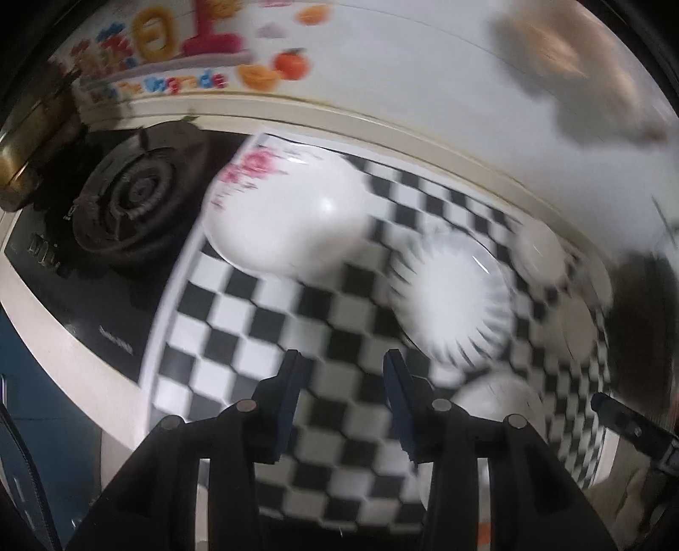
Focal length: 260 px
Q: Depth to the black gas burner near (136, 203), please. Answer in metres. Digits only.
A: 0.289
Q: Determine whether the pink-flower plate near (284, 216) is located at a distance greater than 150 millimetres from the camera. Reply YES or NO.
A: YES.
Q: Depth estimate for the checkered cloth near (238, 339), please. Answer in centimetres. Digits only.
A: 28.1
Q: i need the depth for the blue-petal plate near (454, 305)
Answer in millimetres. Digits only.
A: 334
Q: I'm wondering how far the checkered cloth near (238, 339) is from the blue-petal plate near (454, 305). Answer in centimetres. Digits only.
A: 28.3
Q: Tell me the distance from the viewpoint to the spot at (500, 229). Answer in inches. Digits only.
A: 15.5
